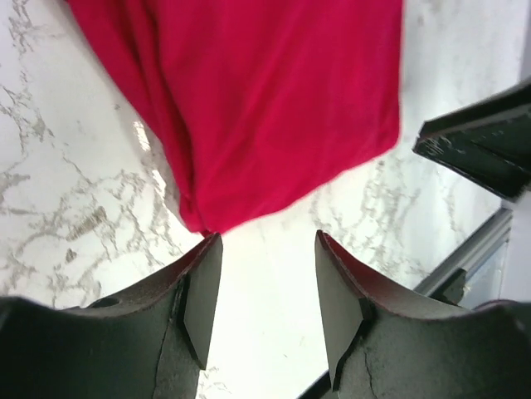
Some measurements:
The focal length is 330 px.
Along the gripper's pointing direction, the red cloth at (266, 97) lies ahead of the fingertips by eleven centimetres.
